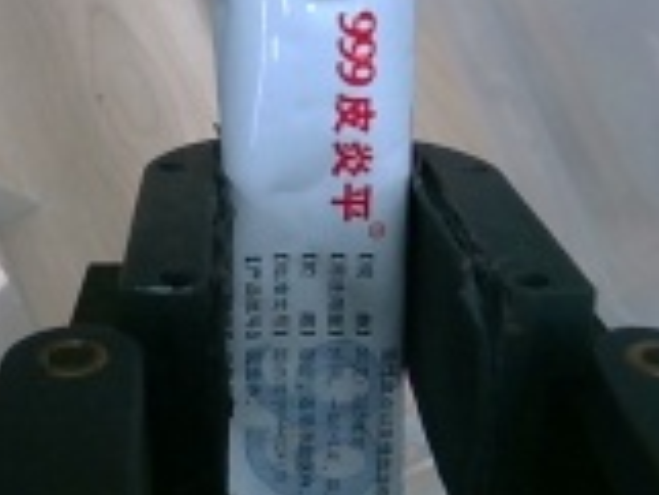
the surface at x=636, y=272 z-depth (mm): 300
further back: the surface at x=272, y=247 or the surface at x=591, y=71: surface at x=591, y=71
shallower of the surface at x=124, y=120 and the surface at x=382, y=87: surface at x=382, y=87
measured depth of the surface at x=243, y=227 (mm): 92
